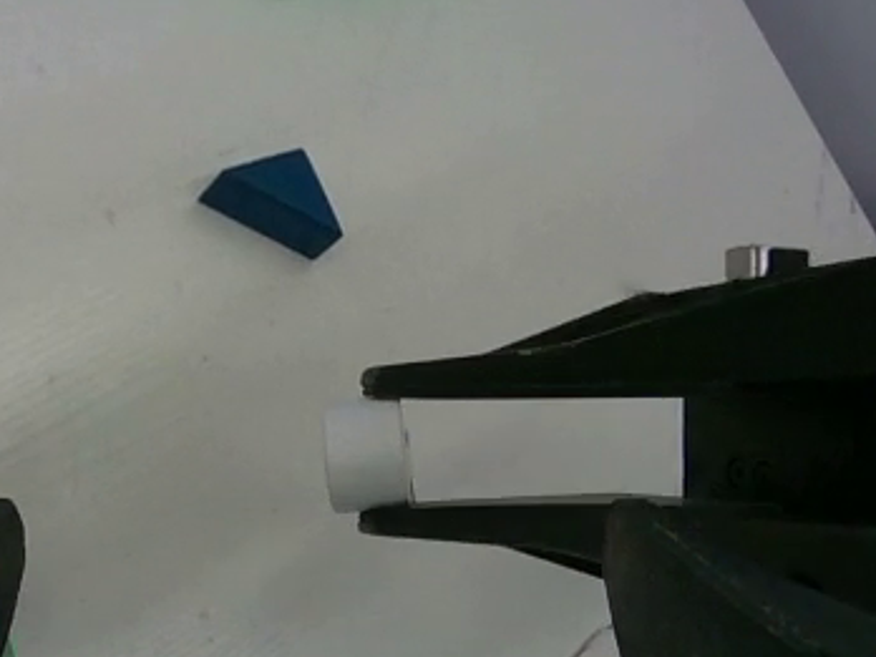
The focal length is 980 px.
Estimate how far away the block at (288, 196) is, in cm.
39.5
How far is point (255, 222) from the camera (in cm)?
41.2
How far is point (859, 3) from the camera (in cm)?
61.2
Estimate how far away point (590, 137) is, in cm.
53.2
